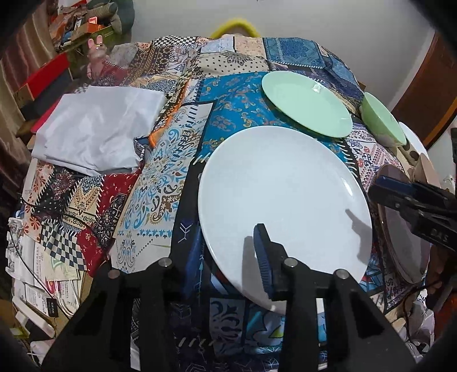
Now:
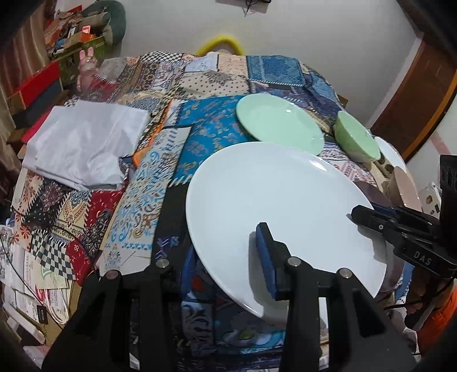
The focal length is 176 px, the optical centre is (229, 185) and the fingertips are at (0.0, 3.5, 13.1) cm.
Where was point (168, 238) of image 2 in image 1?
[193, 223]
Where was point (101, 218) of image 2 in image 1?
[114, 204]
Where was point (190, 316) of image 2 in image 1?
[219, 314]
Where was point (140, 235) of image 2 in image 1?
[159, 220]
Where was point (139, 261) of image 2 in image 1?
[157, 250]
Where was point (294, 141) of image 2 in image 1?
[324, 120]
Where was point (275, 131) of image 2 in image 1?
[303, 109]
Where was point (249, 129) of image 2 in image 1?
[277, 105]
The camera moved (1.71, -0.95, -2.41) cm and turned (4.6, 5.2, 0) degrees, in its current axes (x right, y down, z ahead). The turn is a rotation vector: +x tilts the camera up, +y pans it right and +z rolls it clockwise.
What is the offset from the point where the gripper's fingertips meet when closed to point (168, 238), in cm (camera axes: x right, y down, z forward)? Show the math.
Match in image 1: (193, 223)
Lens distortion: small
With the camera's turn undone = (193, 223) rotated by (-4.6, -5.2, 0) degrees = (175, 239)
Disparity in x = 175 − 168 = 7 px, too small to triangulate
Depth ≈ 16.3 cm
Right of the camera ≈ -6.1 cm
Down from the camera ≈ 5.3 cm
From the fingertips = (right, down, depth) − fingertips = (-6.1, 5.3, 16.3) − (0.0, 3.5, 13.1) = (-6.1, 1.8, 3.2) cm
Between the fingers? no
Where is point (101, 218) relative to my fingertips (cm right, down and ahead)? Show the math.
Match in image 1: (114, 204)
Lens distortion: too large to triangulate
Depth ≈ 23.9 cm
Right of the camera ≈ -21.9 cm
Down from the camera ≈ 5.8 cm
From the fingertips = (right, down, depth) − fingertips = (-21.9, 5.8, 23.9) − (0.0, 3.5, 13.1) = (-21.9, 2.3, 10.8) cm
Between the fingers? no
